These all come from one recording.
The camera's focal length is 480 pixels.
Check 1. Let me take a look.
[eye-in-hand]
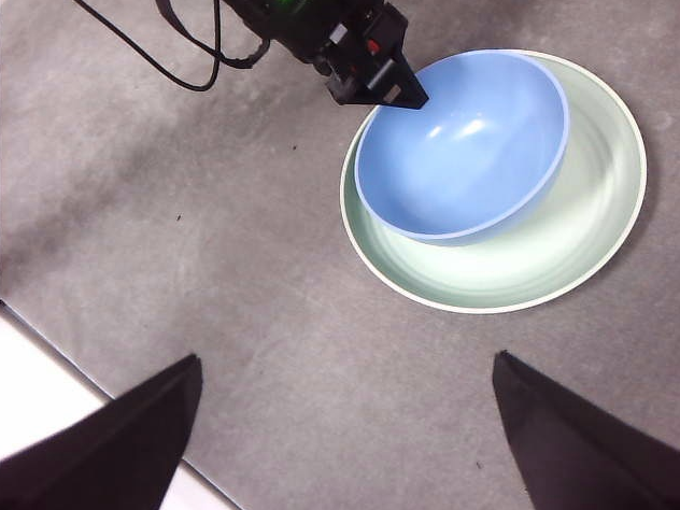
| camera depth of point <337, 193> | 0.393 m. |
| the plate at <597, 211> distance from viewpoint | 0.313 m. |
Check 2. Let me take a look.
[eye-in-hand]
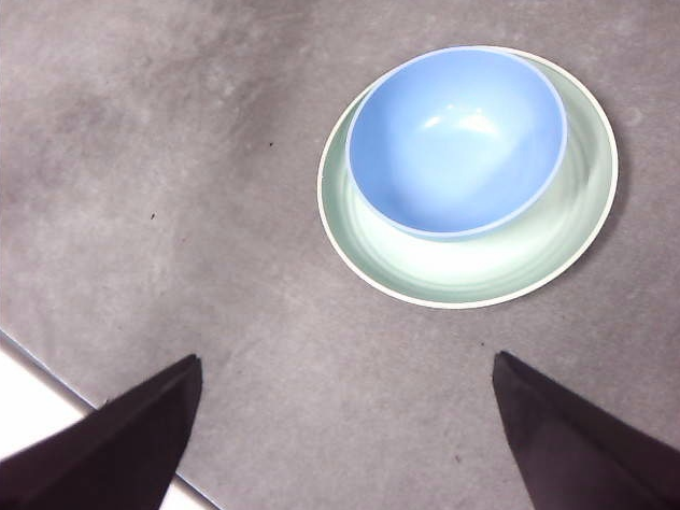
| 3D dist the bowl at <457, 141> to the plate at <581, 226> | 0.112 m. |
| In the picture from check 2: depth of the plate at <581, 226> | 0.306 m. |
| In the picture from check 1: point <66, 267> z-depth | 0.463 m. |
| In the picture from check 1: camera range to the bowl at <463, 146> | 0.361 m. |
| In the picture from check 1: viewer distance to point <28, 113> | 0.567 m. |
